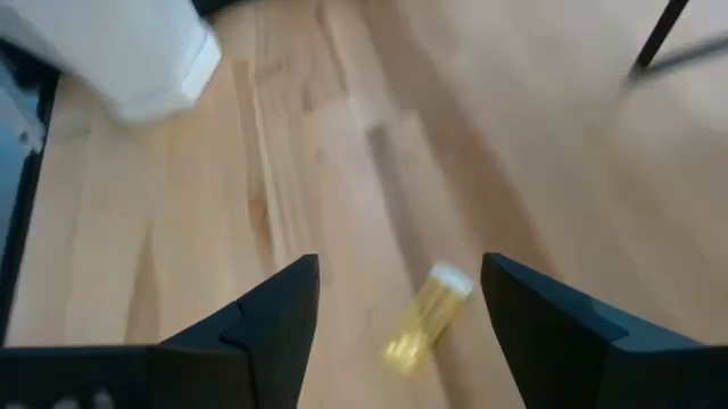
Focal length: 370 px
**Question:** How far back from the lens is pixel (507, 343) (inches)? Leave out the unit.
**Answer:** 3.6

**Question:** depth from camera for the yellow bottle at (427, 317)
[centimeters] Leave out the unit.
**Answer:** 22.4

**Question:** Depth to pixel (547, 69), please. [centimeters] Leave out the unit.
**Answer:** 28.5

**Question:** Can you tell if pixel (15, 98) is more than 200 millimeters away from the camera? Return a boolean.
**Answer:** True

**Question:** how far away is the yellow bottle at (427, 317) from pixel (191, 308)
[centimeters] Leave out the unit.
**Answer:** 16.7

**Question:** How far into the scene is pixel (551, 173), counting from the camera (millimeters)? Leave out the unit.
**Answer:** 250

